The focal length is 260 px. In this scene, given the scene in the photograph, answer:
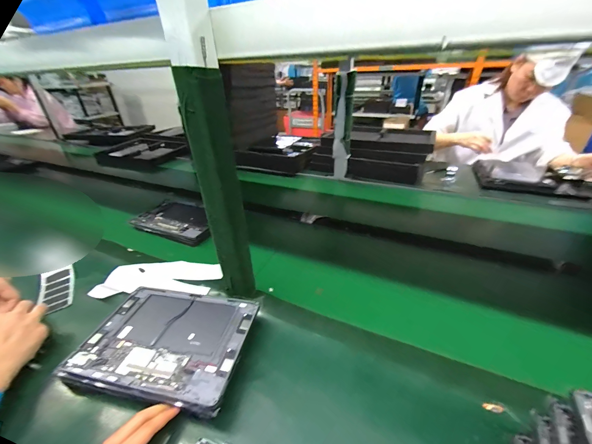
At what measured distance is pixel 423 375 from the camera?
386 millimetres

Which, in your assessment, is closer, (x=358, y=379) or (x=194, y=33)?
(x=194, y=33)

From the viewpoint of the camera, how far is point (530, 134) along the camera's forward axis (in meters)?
1.143

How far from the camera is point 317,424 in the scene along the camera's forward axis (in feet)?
1.164

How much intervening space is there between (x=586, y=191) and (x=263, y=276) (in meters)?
1.068

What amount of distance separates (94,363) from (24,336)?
13.7 centimetres

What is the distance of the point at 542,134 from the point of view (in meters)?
1.129

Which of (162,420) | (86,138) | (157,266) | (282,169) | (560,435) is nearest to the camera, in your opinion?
(560,435)

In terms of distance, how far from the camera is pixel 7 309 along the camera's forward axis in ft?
1.395

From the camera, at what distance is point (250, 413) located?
0.359 meters

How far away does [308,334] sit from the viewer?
17.78 inches

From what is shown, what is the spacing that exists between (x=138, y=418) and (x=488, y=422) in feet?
1.436

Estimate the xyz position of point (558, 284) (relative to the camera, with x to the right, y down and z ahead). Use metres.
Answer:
(0.763, 0.181, 0.756)

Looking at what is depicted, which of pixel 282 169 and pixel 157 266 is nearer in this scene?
pixel 157 266

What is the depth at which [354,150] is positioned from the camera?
1005mm

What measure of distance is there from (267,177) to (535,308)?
987 millimetres

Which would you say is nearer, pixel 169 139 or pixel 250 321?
pixel 250 321

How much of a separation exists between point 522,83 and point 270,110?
1.061 metres

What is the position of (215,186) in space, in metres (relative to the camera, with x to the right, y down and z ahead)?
(-0.120, -0.052, 0.389)

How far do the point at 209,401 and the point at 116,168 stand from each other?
1.470 metres

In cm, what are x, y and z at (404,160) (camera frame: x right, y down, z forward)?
(40.4, -23.0, 96.8)

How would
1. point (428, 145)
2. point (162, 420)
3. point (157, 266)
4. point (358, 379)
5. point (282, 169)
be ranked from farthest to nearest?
1. point (282, 169)
2. point (428, 145)
3. point (157, 266)
4. point (358, 379)
5. point (162, 420)

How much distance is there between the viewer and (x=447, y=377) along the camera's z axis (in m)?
0.384
